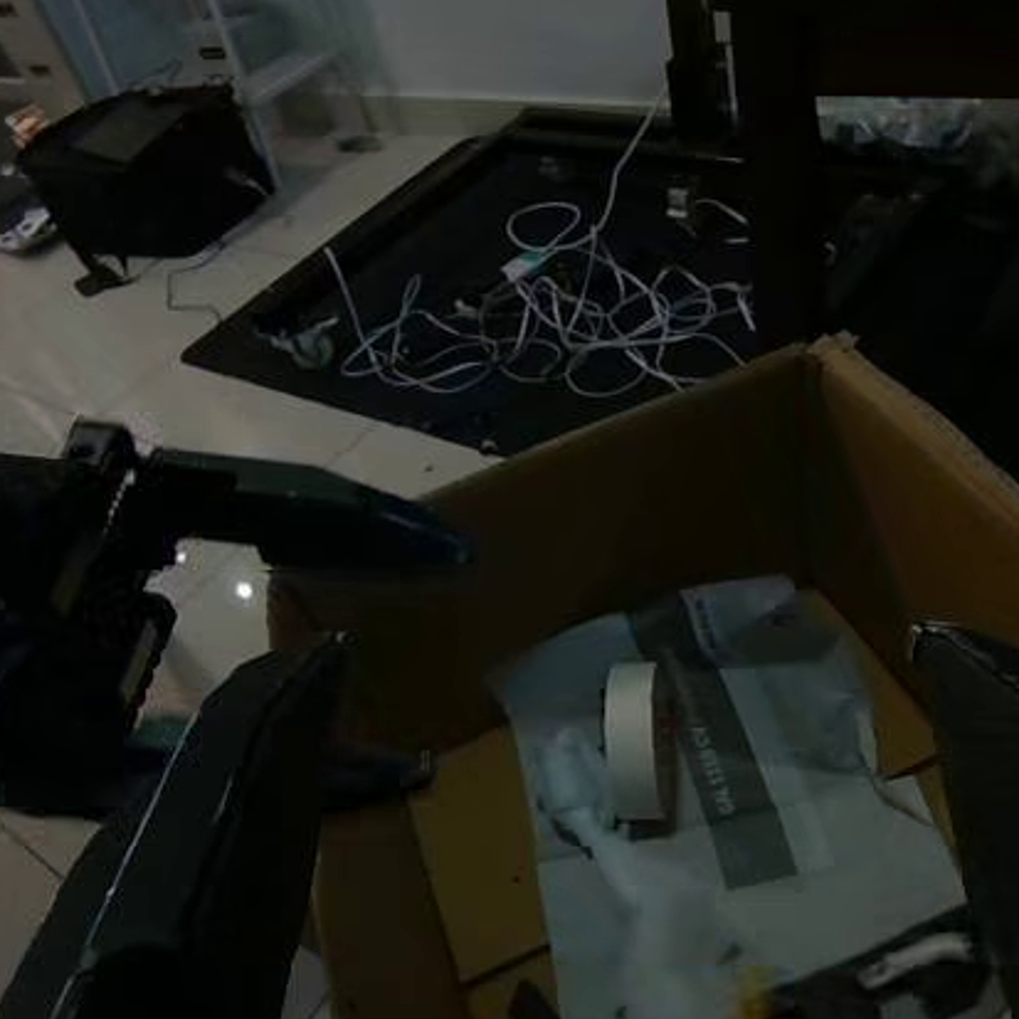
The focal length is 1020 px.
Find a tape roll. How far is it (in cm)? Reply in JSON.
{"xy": [637, 726], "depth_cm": 47.6}
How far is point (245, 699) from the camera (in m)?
0.089
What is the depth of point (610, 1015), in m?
0.452
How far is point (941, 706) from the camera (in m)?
0.104
